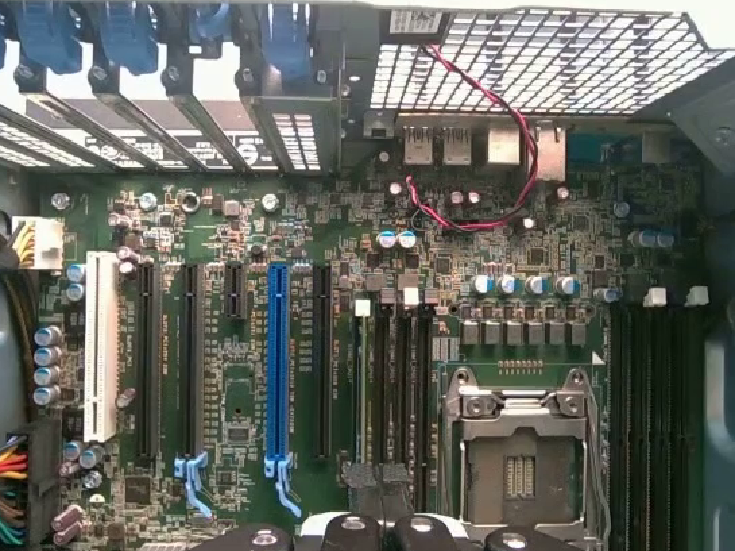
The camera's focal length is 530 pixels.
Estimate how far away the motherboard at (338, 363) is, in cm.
25.6
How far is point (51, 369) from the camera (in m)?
0.249
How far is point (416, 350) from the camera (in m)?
0.256
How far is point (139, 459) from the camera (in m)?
0.254
